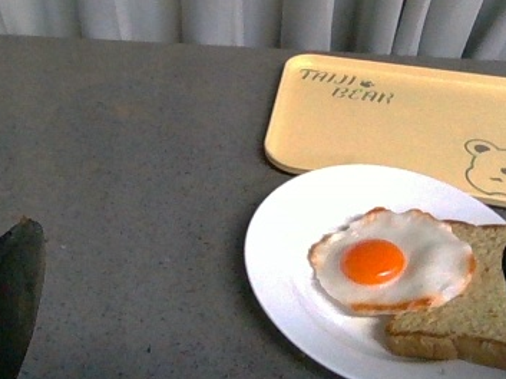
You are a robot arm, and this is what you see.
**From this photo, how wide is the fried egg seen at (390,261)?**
10.5 cm.

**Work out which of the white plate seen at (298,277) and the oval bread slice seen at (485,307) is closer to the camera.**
The oval bread slice.

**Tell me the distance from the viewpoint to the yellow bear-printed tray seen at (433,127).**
58.0 cm.

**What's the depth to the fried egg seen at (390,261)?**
38.7 cm.

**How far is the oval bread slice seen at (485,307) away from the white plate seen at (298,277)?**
12.0 cm.

